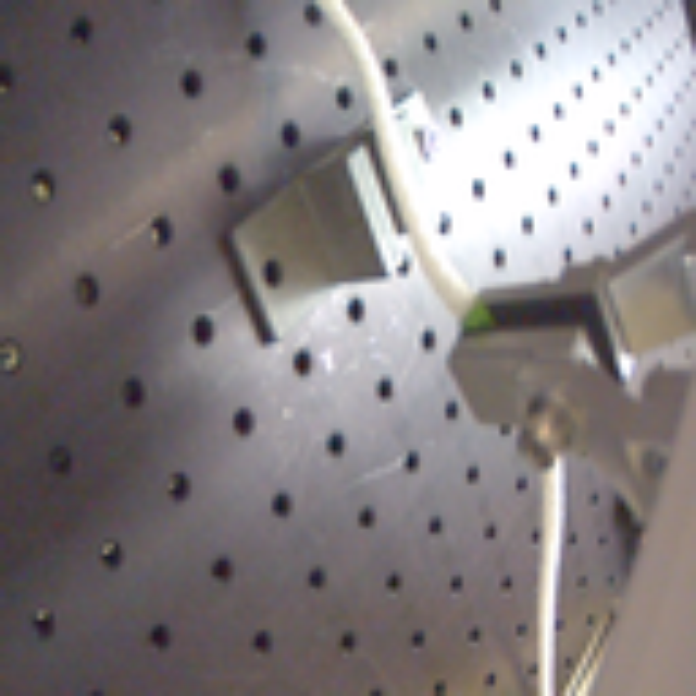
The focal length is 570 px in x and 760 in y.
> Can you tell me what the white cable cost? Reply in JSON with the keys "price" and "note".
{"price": null, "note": "I can't tell the price of the cable from the photo."}
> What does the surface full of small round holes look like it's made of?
It looks like it's made of metal.
> Estimate depth: the spot at [312, 225]. (in centimeters) Number only.
18.2
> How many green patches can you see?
Just one
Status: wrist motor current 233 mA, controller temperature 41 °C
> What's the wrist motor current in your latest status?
233 mA
